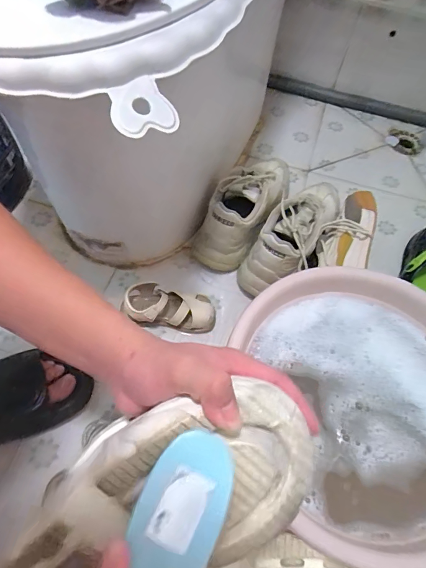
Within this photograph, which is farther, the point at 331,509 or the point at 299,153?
the point at 299,153

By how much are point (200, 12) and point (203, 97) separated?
3.332 ft

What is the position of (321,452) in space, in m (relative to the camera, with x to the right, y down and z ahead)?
(0.133, 0.205, 0.451)

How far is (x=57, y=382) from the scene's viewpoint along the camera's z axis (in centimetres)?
54.0

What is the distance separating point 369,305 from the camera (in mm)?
557

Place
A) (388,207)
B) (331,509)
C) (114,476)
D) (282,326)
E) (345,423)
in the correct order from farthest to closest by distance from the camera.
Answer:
(388,207) > (282,326) > (345,423) > (331,509) > (114,476)

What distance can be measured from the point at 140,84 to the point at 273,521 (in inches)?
14.41

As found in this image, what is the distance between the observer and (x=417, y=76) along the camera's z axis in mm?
952

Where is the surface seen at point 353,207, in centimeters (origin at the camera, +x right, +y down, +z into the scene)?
(25.6, -14.0, 67.4)

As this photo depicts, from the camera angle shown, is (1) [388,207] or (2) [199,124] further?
(2) [199,124]

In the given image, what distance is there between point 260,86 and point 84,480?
1.147m

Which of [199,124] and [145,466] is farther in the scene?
[199,124]

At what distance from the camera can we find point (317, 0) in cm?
85.9

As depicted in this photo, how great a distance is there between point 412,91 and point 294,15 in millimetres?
374

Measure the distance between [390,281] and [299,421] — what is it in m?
0.341

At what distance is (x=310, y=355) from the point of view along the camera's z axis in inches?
20.05

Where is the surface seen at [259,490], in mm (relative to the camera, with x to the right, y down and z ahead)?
(31, 139, 250)

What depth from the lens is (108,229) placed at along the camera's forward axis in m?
0.666

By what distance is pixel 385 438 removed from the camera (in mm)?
465

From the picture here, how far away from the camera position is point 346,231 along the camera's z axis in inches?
25.50

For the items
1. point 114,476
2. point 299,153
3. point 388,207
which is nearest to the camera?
point 114,476

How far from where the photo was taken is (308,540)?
14.54 inches

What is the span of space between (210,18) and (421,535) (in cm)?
58.0
